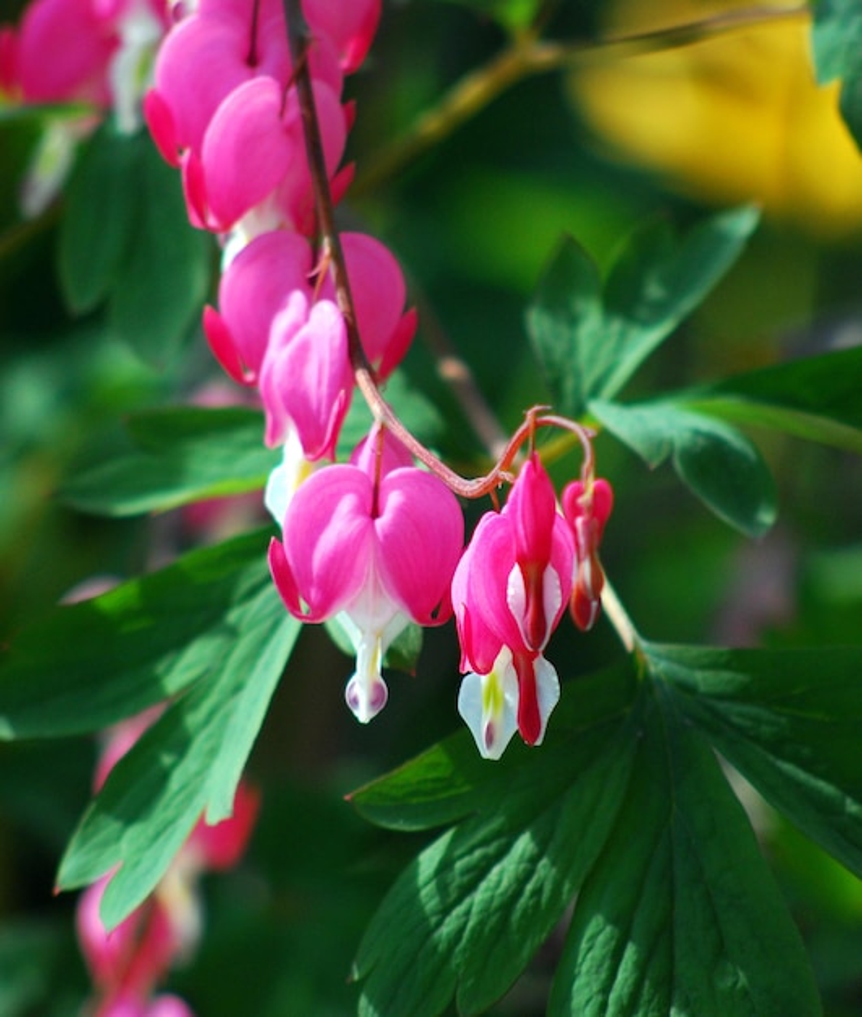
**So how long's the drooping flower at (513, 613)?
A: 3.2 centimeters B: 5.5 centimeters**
A

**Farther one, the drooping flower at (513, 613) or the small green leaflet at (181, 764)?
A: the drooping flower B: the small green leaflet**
B

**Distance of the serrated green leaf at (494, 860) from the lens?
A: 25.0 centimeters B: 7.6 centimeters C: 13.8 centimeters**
A

